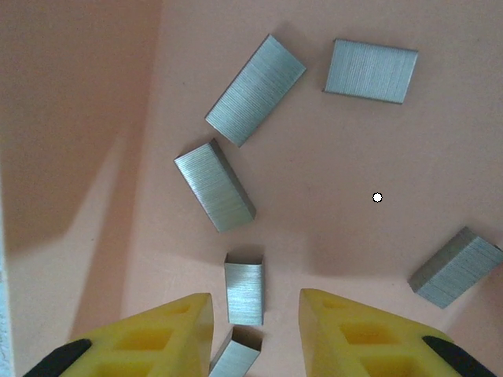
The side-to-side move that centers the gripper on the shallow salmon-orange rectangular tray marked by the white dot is four centimetres right.
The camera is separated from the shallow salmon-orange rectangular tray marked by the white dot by nine centimetres.
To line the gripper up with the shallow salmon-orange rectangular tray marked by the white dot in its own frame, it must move three centimetres up.
